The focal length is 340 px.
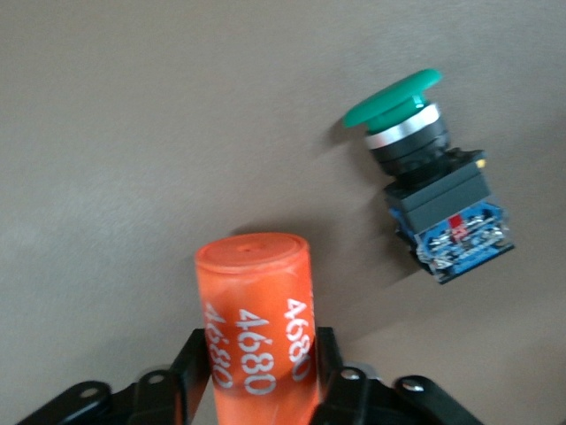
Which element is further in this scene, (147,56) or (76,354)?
(76,354)

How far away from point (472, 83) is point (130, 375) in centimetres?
21.7

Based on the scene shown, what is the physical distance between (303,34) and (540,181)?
12.5 centimetres

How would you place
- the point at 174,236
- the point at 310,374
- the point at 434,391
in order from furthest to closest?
the point at 174,236 → the point at 310,374 → the point at 434,391

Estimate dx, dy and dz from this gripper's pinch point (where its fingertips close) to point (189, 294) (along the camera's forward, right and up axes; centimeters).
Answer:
(0.4, -3.7, 2.4)

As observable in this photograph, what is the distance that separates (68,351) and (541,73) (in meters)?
0.260

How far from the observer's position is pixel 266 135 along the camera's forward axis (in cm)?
15.3

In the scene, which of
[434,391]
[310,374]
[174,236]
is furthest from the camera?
[174,236]

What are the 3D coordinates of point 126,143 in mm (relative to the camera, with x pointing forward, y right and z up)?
(155, -72, 33)

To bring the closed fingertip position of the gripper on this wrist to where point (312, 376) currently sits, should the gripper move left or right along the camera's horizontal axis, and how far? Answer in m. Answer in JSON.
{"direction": "right", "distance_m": 0.021}

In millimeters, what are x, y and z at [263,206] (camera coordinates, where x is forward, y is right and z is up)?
(159, -11, 4)

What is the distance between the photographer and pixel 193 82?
0.150m

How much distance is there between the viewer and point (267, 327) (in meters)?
0.124

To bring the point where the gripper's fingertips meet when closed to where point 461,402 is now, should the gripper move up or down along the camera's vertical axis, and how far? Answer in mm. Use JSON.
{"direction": "down", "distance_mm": 34}

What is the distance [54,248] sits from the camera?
0.166 meters

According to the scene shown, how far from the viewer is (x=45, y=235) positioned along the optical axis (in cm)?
16.4

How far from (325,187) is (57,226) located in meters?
0.129

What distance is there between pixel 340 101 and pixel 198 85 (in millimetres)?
62

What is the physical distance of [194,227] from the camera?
0.162m

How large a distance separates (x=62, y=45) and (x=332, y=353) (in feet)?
0.566

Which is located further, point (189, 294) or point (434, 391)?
point (189, 294)

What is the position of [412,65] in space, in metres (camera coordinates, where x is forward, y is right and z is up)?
(0.147, 0.055, 0.065)

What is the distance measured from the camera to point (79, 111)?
0.153 metres

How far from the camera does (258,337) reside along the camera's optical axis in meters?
0.125

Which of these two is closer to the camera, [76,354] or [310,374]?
[310,374]

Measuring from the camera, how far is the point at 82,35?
0.147 meters

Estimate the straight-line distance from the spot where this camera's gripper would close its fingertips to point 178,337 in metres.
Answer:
0.045
